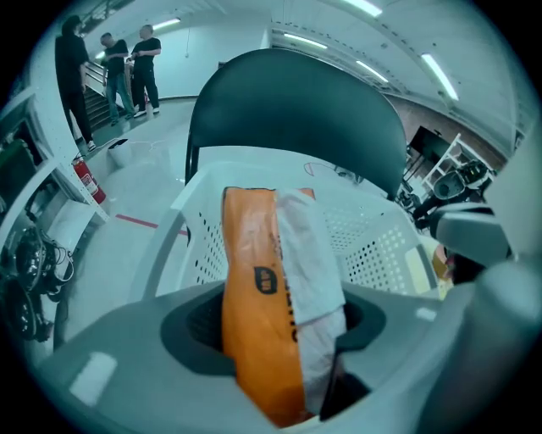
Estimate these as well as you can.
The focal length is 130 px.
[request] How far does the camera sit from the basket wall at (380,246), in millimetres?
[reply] About 227 millimetres.
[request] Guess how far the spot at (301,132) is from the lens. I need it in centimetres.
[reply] Looks like 19 centimetres.
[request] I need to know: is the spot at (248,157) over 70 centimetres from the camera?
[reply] Yes
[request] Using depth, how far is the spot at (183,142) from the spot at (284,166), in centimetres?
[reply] That's roughly 135 centimetres.
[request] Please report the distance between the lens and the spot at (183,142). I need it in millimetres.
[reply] Looks like 1303 millimetres.
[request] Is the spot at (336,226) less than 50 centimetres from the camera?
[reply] Yes
